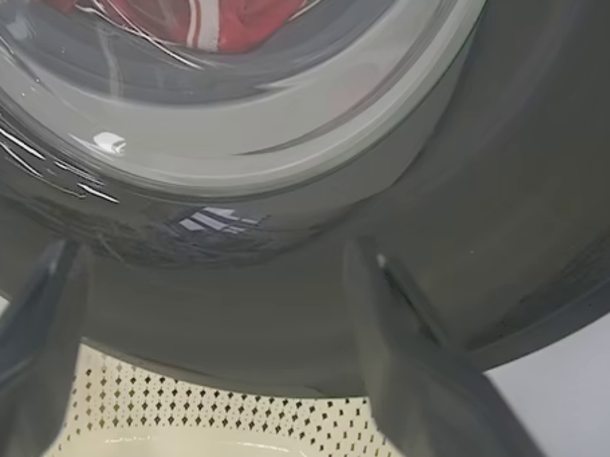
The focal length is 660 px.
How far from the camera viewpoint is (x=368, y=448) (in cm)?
55.9

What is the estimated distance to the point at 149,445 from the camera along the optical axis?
1.936ft

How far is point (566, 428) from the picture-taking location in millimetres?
744

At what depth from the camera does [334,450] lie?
1.979 ft

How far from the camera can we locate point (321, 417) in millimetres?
602

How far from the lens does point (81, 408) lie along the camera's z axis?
557 mm
